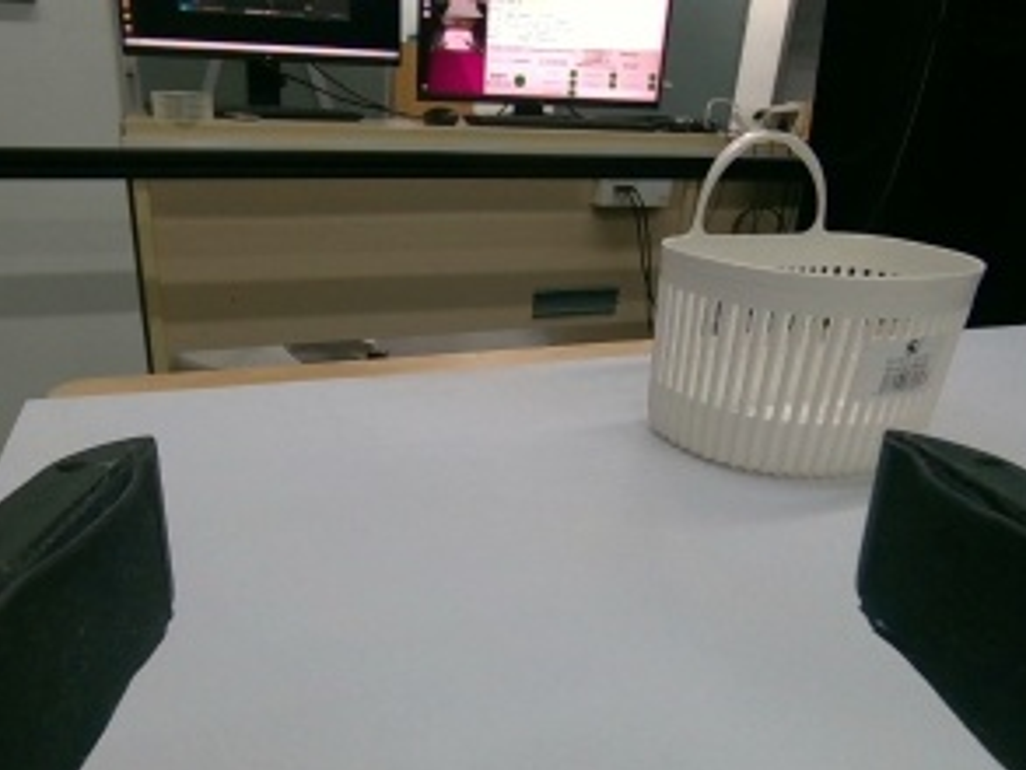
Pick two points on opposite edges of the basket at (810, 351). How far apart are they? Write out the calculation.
True span ≈ 14.2 cm
Edges: (665, 266), (948, 368)
Span in the image = sqrt((948 - 665)^2 + (368 - 266)^2) = 301 px
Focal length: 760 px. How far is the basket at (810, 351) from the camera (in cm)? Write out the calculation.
Depth = focal length * true span / span in the image = 760 * 14.2 / 301 = 35.9 cm
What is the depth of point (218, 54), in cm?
163.8
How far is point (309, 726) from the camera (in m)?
0.215
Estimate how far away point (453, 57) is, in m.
1.742
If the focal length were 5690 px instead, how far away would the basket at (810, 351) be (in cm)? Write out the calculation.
Depth = focal length * true span / span in the image = 5690 * 14.2 / 301 = 268.4 cm
